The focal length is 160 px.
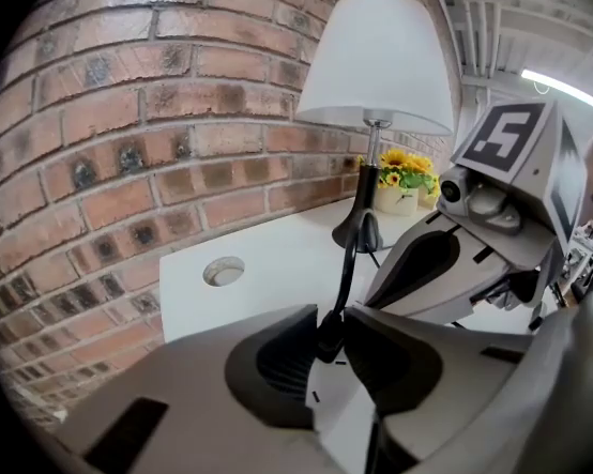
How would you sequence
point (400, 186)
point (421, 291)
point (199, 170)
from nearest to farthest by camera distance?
point (421, 291) → point (199, 170) → point (400, 186)

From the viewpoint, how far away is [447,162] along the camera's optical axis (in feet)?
5.59

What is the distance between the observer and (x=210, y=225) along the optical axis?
10.81 inches

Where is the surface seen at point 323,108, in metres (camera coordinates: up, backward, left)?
(0.122, -0.125, -0.022)

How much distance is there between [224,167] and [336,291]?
0.824 feet

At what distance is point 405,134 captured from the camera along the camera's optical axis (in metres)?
0.54

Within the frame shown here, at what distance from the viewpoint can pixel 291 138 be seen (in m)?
0.29

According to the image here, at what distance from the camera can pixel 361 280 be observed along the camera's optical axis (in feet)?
0.65

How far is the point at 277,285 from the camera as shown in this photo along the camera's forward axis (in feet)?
0.66

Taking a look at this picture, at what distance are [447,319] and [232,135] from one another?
328 millimetres

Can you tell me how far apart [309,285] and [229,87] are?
30.8 centimetres

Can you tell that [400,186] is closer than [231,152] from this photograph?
No

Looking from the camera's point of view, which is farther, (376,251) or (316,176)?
(316,176)

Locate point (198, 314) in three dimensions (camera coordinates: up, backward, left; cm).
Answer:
(-8.5, -16.3, 11.0)

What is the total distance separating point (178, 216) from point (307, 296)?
0.755 feet

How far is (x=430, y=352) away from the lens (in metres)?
0.04

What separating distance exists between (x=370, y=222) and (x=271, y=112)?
0.845 feet

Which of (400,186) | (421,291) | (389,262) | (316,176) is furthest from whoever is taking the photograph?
(316,176)

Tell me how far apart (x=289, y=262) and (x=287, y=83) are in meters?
0.31

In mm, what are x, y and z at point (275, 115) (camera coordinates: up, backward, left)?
(214, -244, 45)

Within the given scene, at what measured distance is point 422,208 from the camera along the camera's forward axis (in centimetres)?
41.1

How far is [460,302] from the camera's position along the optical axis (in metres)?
0.06
